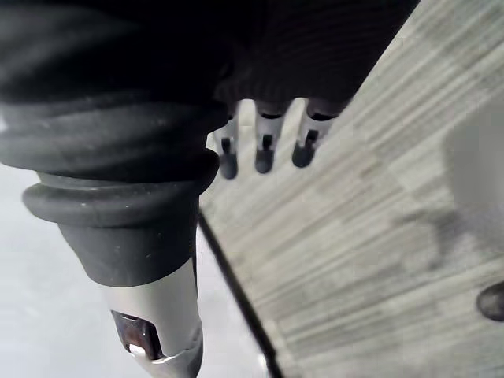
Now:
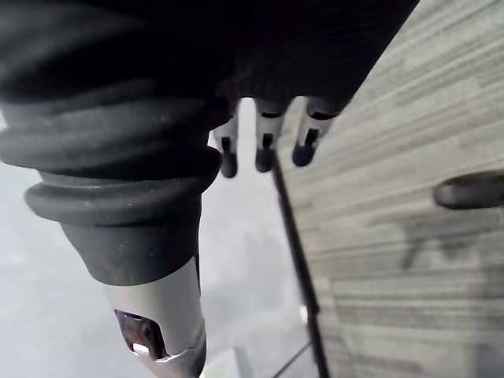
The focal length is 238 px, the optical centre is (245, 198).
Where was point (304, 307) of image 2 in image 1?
[261, 355]
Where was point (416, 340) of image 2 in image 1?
[348, 356]
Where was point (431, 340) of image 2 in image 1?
[357, 352]
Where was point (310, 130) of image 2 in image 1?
on the gripper
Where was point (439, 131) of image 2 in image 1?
[301, 183]
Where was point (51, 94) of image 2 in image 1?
on the gripper
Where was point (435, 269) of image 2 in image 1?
[336, 288]
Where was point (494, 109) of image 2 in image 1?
[326, 161]
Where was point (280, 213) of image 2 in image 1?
[220, 272]
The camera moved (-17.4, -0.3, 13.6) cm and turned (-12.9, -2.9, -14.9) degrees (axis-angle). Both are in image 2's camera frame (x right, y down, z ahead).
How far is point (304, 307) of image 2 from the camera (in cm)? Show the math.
Match in image 1: (261, 355)
Lens distortion: small
Without the rotation = (261, 355) rotated by (12.9, 2.9, 14.9) degrees = (241, 288)
Disparity in x = 241 - 304 = -63 px
Pixels from centre = 241 - 245 = -4 px
Depth = (focal length * move right - pixels from centre * move ahead) / disparity = (238 * (-17.4) - (-4) * 13.6) / (-63) = (-4141.2 - (-54.4)) / (-63) = -4086.8 / (-63) = 64.9 cm
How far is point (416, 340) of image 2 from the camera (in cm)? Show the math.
Match in image 1: (348, 356)
Lens distortion: small
Without the rotation = (348, 356) rotated by (12.9, 2.9, 14.9) degrees = (316, 310)
Disparity in x = 316 - 416 = -100 px
Pixels from centre = 316 - 245 = 71 px
Depth = (focal length * move right - pixels from centre * move ahead) / disparity = (238 * (-17.4) - 71 * 13.6) / (-100) = (-4141.2 - 965.6) / (-100) = -5106.8 / (-100) = 51.1 cm
